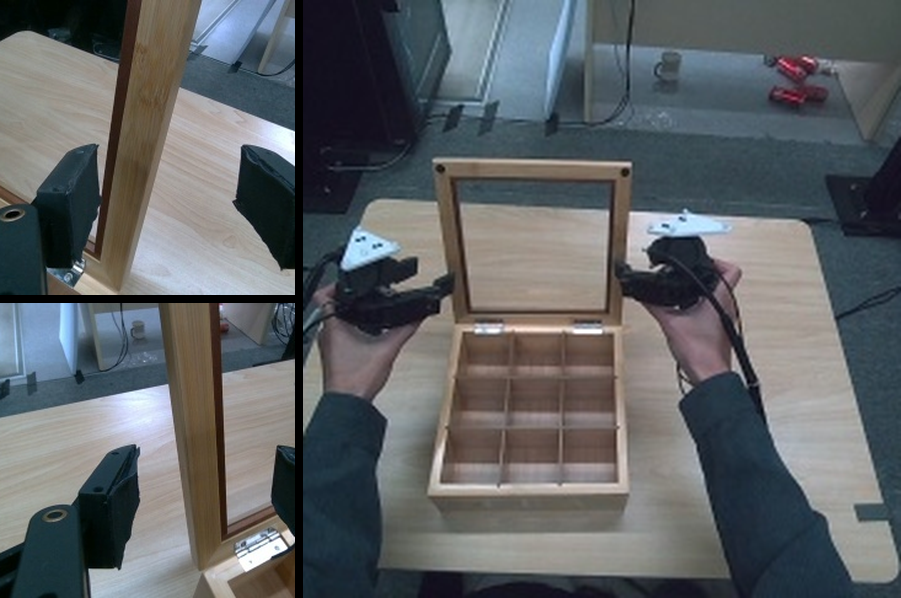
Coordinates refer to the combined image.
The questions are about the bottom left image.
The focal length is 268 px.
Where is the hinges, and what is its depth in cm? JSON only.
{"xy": [257, 544], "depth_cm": 19.1}
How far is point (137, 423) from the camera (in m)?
0.373
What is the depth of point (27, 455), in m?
0.324
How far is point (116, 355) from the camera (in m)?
1.663
